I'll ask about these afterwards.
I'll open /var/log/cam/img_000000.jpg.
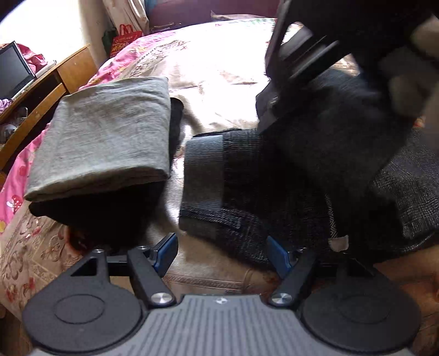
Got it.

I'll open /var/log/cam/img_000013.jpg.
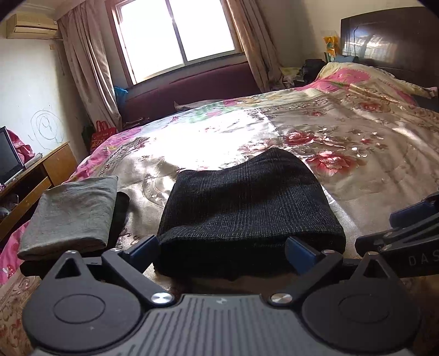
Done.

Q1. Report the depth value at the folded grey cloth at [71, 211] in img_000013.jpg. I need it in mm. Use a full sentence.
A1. The folded grey cloth at [71, 211] in img_000013.jpg sits 310mm from the camera.

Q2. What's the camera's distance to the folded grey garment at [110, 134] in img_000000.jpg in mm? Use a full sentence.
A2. Looking through the camera, the folded grey garment at [110, 134] in img_000000.jpg is about 219mm away.

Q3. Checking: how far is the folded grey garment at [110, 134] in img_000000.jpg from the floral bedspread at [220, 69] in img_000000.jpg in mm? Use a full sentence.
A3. The straight-line distance between the folded grey garment at [110, 134] in img_000000.jpg and the floral bedspread at [220, 69] in img_000000.jpg is 288mm.

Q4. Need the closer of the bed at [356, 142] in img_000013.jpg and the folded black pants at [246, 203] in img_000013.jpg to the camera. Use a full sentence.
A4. Between the bed at [356, 142] in img_000013.jpg and the folded black pants at [246, 203] in img_000013.jpg, the one more in the foreground is the folded black pants.

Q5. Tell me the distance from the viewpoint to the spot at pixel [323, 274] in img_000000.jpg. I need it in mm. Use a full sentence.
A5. The spot at pixel [323, 274] in img_000000.jpg is at a depth of 78mm.

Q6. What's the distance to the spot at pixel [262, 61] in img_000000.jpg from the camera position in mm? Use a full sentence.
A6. The camera is separated from the spot at pixel [262, 61] in img_000000.jpg by 408mm.

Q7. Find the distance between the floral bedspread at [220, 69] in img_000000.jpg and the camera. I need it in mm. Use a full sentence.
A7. In camera coordinates, the floral bedspread at [220, 69] in img_000000.jpg has a depth of 386mm.

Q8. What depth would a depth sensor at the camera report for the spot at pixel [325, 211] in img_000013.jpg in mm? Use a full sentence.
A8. As far as I can tell, the spot at pixel [325, 211] in img_000013.jpg is 195mm from the camera.

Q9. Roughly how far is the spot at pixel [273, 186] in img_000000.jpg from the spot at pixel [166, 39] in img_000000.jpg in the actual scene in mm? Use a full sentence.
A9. A string stretched from the spot at pixel [273, 186] in img_000000.jpg to the spot at pixel [166, 39] in img_000000.jpg would measure 989mm.

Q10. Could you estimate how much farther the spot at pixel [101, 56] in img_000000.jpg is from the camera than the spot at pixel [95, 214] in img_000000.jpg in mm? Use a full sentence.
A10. From the camera, the spot at pixel [101, 56] in img_000000.jpg is more distant than the spot at pixel [95, 214] in img_000000.jpg by 1477mm.

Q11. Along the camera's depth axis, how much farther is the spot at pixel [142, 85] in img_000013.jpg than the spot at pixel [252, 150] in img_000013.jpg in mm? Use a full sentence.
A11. The camera's distance to the spot at pixel [142, 85] in img_000013.jpg is greater than its distance to the spot at pixel [252, 150] in img_000013.jpg by 1638mm.

